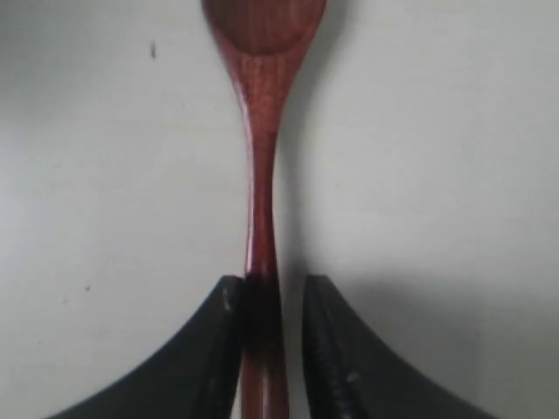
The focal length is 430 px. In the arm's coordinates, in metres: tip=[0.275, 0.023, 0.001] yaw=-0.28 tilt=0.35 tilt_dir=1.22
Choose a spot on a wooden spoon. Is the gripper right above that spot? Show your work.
Wooden spoon: at (263, 37)
Where the gripper would land: (276, 304)
Gap right in the image ≈ -0.006 m
Gap up in the image ≈ 0.077 m
Image right, in the arm's axes = (cos(yaw), sin(yaw)) = (cos(-0.28), sin(-0.28)) = (0.961, -0.276)
Image up, in the arm's axes = (-sin(yaw), cos(yaw)) = (0.276, 0.961)
Move = gap right × image right + gap up × image up = -0.006 × (0.961, -0.276) + 0.077 × (0.276, 0.961) = (0.015, 0.076) m
Target = tip + move = (0.275, 0.023) + (0.015, 0.076) = (0.290, 0.099) m
Distance to move = √(0.015² + 0.076²) = 0.077 m
Lined up (within 0.02 m)? 0.077 ≥ 0.02, so no
